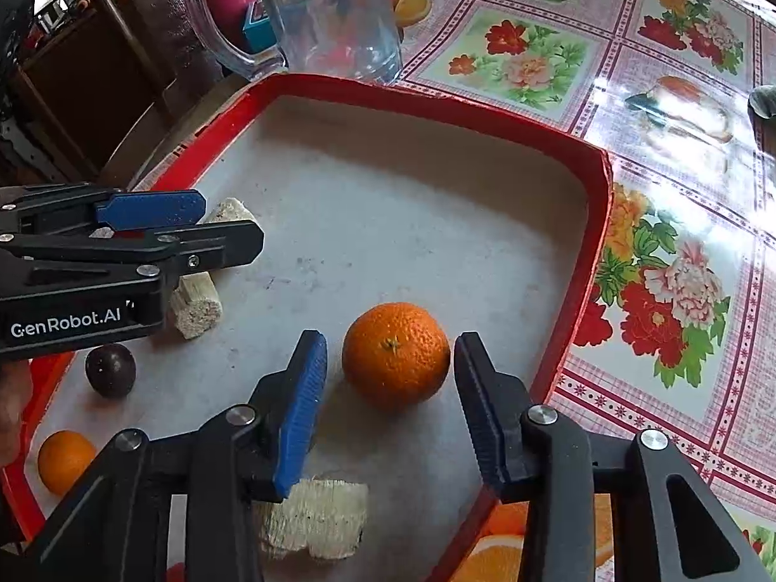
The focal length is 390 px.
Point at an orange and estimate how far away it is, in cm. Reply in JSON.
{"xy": [396, 352], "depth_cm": 11.6}
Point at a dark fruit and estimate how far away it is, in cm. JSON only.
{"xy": [111, 369], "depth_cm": 13.9}
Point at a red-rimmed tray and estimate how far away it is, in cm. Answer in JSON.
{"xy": [488, 203], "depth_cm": 17.4}
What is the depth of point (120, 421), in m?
0.14
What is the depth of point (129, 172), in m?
0.30
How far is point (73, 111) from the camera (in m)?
0.79
